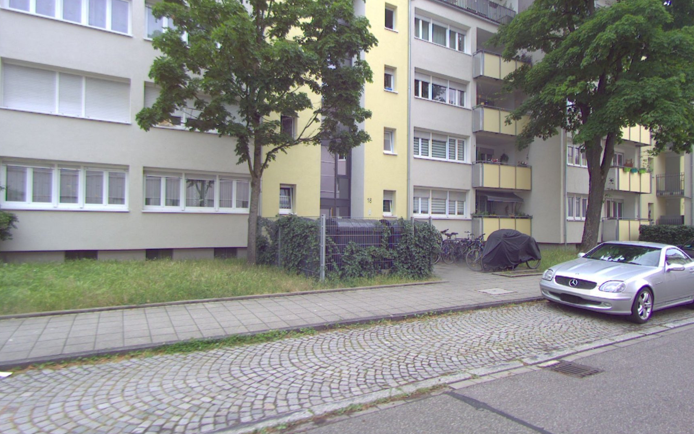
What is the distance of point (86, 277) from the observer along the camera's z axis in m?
7.50

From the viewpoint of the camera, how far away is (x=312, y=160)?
1640 centimetres

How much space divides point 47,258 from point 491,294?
11331mm

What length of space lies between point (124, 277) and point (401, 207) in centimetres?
1323

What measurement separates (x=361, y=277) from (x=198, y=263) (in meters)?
4.00

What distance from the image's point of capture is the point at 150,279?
760 centimetres

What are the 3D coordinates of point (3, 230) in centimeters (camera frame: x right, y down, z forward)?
(-944, 34, 1107)

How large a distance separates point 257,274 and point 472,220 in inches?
586

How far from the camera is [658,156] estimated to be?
26.0m

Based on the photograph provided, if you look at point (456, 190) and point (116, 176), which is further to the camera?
point (456, 190)

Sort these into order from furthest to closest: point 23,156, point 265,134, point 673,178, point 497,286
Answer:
point 673,178 → point 23,156 → point 265,134 → point 497,286

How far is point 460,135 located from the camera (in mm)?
21058

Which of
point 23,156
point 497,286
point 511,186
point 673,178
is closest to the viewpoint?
point 497,286

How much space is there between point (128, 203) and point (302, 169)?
6280 mm

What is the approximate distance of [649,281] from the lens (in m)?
7.16

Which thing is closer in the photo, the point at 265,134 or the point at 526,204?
the point at 265,134

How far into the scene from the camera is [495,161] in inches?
825

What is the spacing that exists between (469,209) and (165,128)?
1470 centimetres

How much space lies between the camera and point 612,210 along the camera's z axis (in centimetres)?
2447

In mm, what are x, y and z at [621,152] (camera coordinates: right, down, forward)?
(17024, -3874, 24716)

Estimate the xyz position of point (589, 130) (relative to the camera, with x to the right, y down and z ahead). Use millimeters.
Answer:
(8566, -2937, 14106)

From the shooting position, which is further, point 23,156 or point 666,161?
point 666,161

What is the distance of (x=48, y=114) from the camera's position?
12072 millimetres
